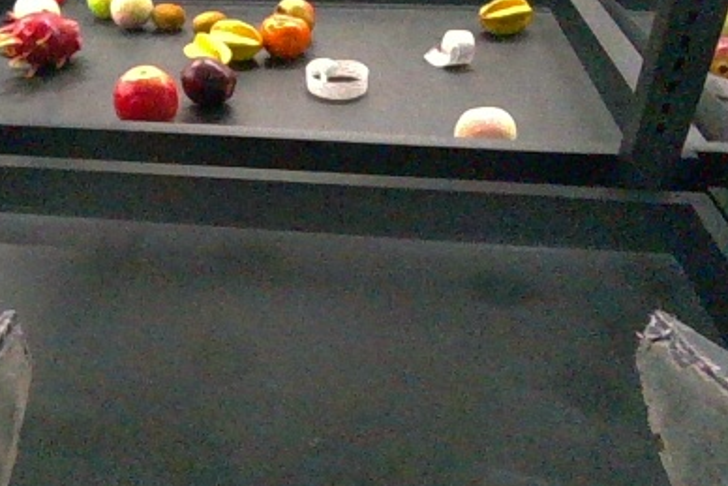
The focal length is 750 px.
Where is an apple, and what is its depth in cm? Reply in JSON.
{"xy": [145, 92], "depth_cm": 107.1}
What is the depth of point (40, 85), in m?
1.223
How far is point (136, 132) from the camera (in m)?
0.934
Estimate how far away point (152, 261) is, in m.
0.819
